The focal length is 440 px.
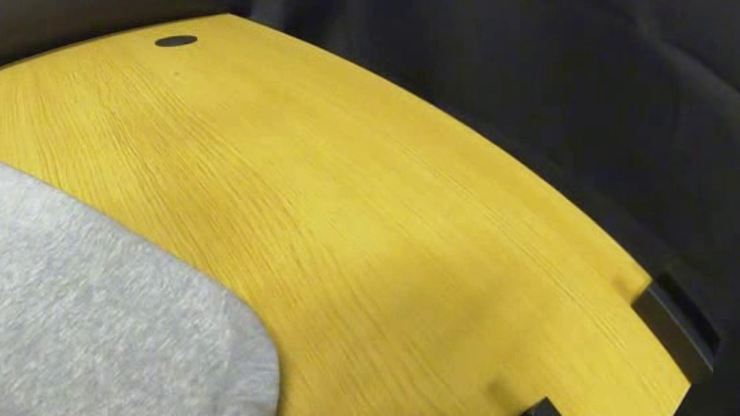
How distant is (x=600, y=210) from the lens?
0.690m

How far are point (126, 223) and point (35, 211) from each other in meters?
0.059

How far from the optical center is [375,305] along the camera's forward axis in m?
0.218

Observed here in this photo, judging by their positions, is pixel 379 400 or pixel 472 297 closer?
pixel 379 400

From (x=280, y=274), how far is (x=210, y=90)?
269 mm

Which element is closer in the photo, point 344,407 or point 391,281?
point 344,407

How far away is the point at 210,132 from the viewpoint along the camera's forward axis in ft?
1.092

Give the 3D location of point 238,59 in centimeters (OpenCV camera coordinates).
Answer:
(-14.1, -20.8, 47.7)

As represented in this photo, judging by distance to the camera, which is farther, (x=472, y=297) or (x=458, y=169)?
(x=458, y=169)

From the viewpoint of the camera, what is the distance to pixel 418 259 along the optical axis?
25.1cm

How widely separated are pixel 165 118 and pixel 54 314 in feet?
0.795

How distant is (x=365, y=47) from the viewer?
33.46 inches

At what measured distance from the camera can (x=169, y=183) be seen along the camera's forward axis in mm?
273

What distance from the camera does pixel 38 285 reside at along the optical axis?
0.531 feet

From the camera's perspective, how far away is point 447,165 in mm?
344

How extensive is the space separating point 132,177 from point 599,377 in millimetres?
335

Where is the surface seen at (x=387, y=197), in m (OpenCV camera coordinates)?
(0.012, -0.008, 0.296)
